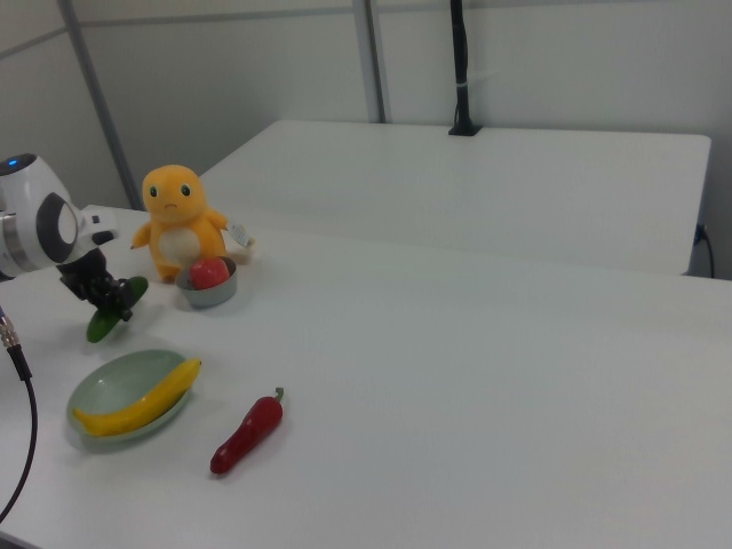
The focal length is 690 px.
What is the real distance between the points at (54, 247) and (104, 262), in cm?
19.2
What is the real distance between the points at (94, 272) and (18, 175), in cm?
21.9
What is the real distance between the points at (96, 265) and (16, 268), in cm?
17.7
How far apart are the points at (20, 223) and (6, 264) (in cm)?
6.4
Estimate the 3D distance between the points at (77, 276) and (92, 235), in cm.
8.4
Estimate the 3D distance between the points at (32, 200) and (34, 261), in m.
0.088
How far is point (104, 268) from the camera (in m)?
1.192
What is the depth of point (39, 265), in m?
1.013
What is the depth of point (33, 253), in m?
0.991
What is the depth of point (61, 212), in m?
1.022
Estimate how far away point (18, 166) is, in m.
1.020
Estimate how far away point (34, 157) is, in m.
1.044
